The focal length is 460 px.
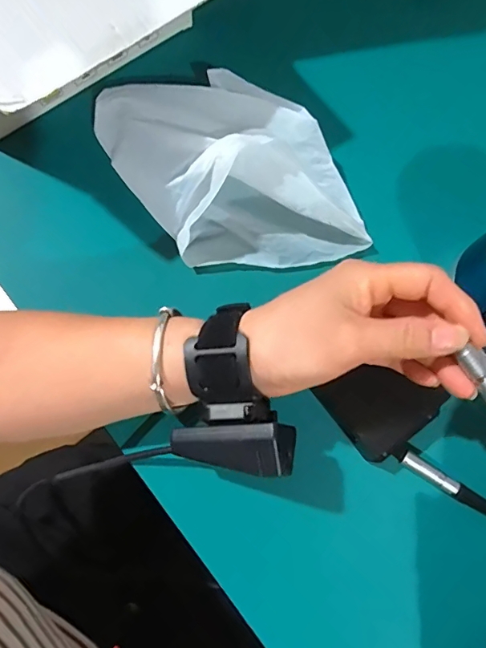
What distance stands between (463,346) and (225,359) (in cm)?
12.4

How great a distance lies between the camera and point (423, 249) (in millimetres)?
367

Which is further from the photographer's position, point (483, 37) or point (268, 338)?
point (483, 37)

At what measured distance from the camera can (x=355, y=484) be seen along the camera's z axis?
1.036ft

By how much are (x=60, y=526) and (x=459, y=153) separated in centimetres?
48.8

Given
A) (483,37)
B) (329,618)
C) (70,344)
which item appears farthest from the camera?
(483,37)

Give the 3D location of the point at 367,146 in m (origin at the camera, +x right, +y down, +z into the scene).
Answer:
(0.103, -0.147, 0.382)

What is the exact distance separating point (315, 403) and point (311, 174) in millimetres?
164

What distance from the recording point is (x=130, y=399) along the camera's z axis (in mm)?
276

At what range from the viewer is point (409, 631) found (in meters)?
0.29

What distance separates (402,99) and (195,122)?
188mm

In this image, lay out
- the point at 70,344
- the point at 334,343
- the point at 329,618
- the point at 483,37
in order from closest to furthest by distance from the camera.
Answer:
1. the point at 334,343
2. the point at 70,344
3. the point at 329,618
4. the point at 483,37

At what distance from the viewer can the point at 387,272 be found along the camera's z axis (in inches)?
9.82

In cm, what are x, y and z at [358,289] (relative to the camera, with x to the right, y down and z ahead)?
(6.0, -1.8, 24.1)

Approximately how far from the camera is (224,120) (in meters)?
0.33

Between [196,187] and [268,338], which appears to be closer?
[268,338]

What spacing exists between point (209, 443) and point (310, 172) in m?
0.20

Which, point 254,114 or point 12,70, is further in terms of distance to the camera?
point 254,114

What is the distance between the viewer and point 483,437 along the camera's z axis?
32.7 cm

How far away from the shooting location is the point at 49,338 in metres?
0.27

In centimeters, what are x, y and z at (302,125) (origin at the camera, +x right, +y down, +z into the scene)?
(4.3, -14.4, 33.4)

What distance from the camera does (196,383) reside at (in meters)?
0.25

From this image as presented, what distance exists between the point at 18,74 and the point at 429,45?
1.144 ft
